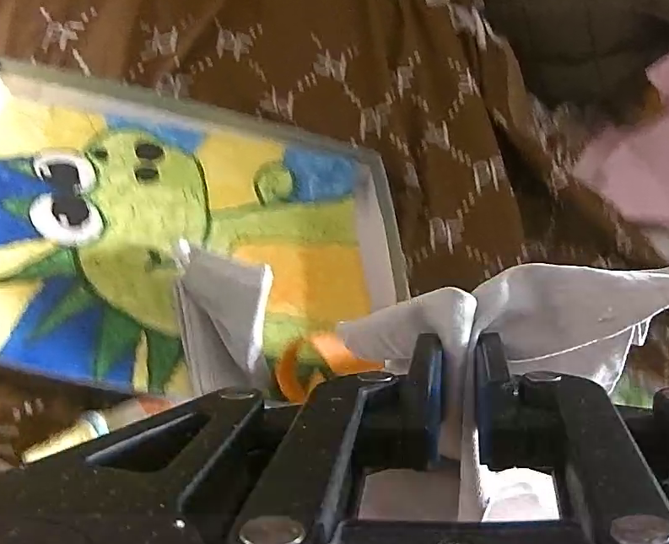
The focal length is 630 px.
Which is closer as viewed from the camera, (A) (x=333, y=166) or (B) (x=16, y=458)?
(B) (x=16, y=458)

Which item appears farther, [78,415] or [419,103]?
[419,103]

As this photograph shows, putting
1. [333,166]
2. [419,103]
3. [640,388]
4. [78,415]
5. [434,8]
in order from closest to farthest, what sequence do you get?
[78,415], [640,388], [333,166], [419,103], [434,8]

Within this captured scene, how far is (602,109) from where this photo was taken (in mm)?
723

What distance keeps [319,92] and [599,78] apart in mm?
375

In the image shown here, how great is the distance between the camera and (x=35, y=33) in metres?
0.47

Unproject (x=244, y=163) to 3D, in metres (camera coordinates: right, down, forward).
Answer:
(-0.076, -0.088, 0.514)

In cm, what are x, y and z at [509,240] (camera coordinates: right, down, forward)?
(15.0, -2.6, 52.8)

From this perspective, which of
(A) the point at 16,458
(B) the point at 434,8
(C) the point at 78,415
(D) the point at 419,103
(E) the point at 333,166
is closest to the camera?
(A) the point at 16,458

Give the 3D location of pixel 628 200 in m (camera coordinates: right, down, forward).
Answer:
(0.282, -0.066, 0.557)

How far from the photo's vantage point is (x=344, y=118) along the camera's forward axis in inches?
22.46

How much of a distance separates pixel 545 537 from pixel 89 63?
1.708ft

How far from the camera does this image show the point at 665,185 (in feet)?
1.76

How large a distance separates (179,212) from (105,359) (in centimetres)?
13.9

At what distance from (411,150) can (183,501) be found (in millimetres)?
525

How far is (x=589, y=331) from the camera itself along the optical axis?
149mm

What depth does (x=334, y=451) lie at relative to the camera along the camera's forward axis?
3.17 inches

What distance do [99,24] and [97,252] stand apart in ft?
0.71

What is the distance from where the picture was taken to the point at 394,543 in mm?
65

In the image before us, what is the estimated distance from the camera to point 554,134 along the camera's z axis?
0.69 m

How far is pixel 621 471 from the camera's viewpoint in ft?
0.23

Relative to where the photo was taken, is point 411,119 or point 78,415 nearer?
point 78,415

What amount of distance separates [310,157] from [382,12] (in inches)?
8.15
